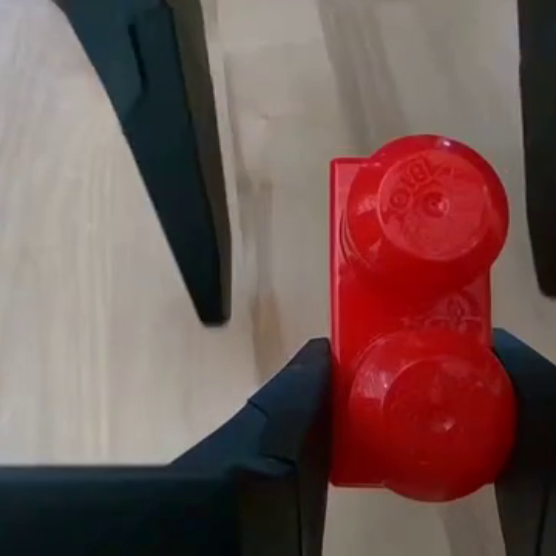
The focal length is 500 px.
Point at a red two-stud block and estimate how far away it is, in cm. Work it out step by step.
Location: (422, 334)
Edge pixels: (423, 136), (423, 501)
Size in the image = 501 - 136 = 365 px
Physical size ≈ 5.2 cm
Distance from the camera = focal length × physical size / size in the image = 500 × 5.2 / 365 = 7.1 cm
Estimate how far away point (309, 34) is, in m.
0.23
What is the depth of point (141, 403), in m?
0.15
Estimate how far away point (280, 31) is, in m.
0.23
